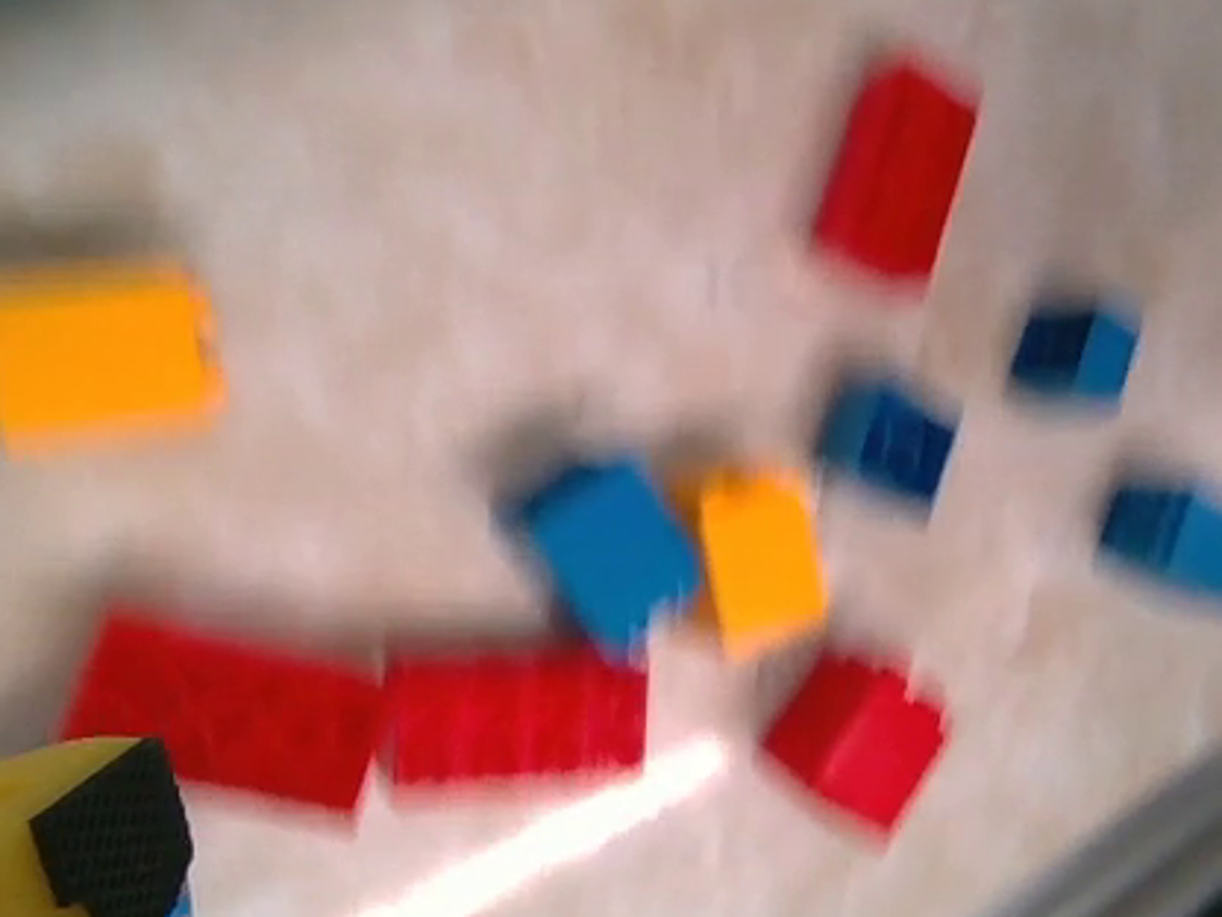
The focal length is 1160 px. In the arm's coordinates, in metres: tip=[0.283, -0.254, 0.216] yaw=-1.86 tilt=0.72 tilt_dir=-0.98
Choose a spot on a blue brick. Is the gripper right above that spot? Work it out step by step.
Blue brick: at (621, 562)
Where the gripper would land: (288, 585)
Error right in the picture ≈ 0.071 m
Error up in the picture ≈ 0.006 m
Picture right, in the arm's axes = (cos(yaw), sin(yaw)) = (cos(-1.86), sin(-1.86)) = (-0.285, -0.958)
Picture up, in the arm's axes = (-sin(yaw), cos(yaw)) = (0.958, -0.285)
Move = error right × picture right + error up × picture up = 0.071 × (-0.285, -0.958) + 0.006 × (0.958, -0.285) = (-0.014, -0.070) m
New position = tip + move = (0.283, -0.254) + (-0.014, -0.070) = (0.269, -0.324) m
Distance to move = √((-0.014)² + (-0.070)²) = 0.071 m
Lined up (within 0.02 m)? 0.071 ≥ 0.02, so no
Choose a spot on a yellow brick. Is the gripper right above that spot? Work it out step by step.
Yellow brick: at (98, 351)
Where the gripper would land: (288, 585)
Error right in the picture ≈ -0.043 m
Error up in the picture ≈ 0.051 m
Picture right, in the arm's axes = (cos(yaw), sin(yaw)) = (cos(-1.86), sin(-1.86)) = (-0.285, -0.958)
Picture up, in the arm's axes = (-sin(yaw), cos(yaw)) = (0.958, -0.285)
Move = error right × picture right + error up × picture up = -0.043 × (-0.285, -0.958) + 0.051 × (0.958, -0.285) = (0.061, 0.027) m
New position = tip + move = (0.283, -0.254) + (0.061, 0.027) = (0.344, -0.227) m
Distance to move = √(0.061² + 0.027²) = 0.067 m
Lined up (within 0.02 m)? 0.067 ≥ 0.02, so no
